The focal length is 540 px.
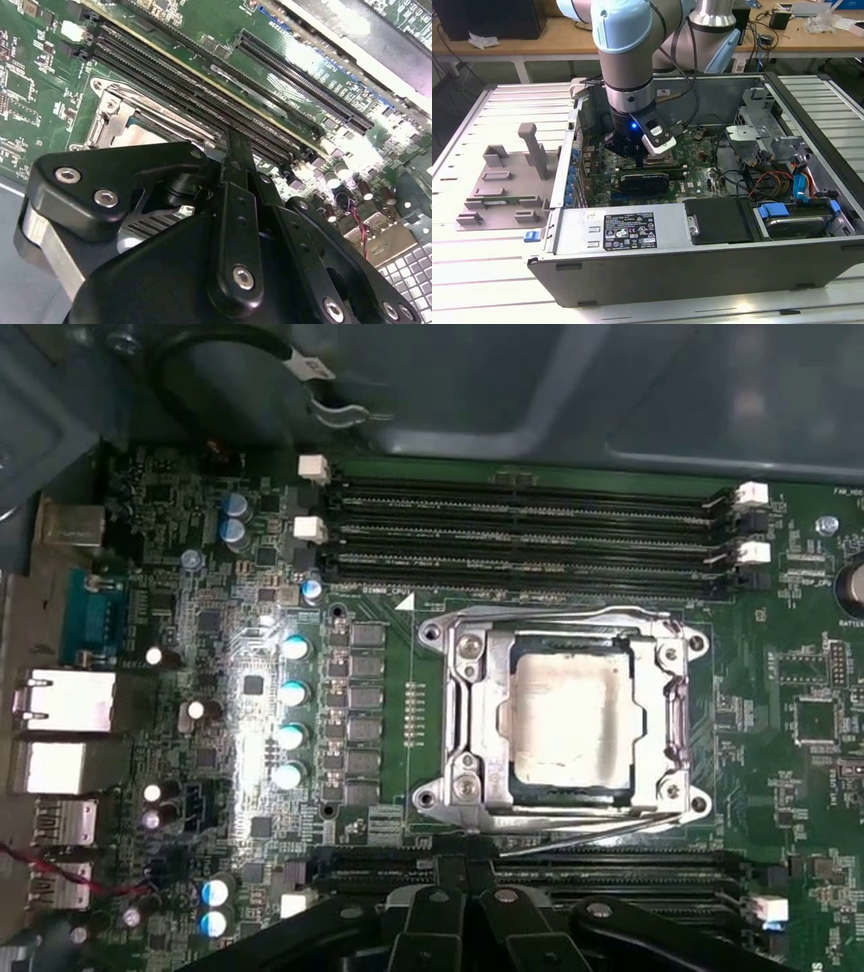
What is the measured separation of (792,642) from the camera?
0.643 ft

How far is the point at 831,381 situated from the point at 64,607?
0.767 ft

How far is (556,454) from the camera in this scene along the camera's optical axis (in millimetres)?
190

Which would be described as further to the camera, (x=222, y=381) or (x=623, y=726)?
(x=623, y=726)

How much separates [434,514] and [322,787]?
10.1 centimetres

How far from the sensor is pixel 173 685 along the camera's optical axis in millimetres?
180

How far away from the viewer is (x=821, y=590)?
19.9cm

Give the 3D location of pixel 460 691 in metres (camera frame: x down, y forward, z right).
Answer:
(0.012, 0.181, 0.011)

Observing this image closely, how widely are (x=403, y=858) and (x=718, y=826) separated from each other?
0.367ft

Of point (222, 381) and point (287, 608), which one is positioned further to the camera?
point (287, 608)

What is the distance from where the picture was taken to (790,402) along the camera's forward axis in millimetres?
157

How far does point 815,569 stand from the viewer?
0.654 ft

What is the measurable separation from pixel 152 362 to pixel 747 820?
0.768ft

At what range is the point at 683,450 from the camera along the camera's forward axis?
18.6cm

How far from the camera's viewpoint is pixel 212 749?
178 mm

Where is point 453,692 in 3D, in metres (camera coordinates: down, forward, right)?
(0.013, 0.182, 0.008)

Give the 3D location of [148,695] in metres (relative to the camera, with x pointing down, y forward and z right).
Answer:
(0.013, 0.172, -0.091)

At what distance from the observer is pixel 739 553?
18.1 cm

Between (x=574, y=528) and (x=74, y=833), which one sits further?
(x=574, y=528)

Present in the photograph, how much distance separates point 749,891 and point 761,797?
34 mm

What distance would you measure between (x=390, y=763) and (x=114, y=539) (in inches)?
4.46
